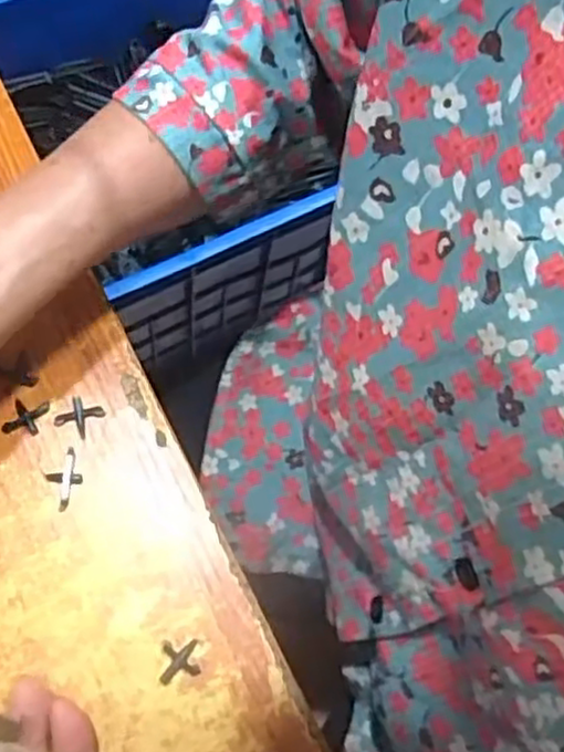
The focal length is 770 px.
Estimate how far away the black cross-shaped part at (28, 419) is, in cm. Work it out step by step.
Edge pixels: (2, 431), (49, 402)
Actual size ~ 2.7 cm
Apparent size = sqrt((49 - 2)**2 + (431 - 402)**2) = 55 px
Distance = focal length * actual size / apparent size = 770 * 2.7 / 55 = 37.8 cm
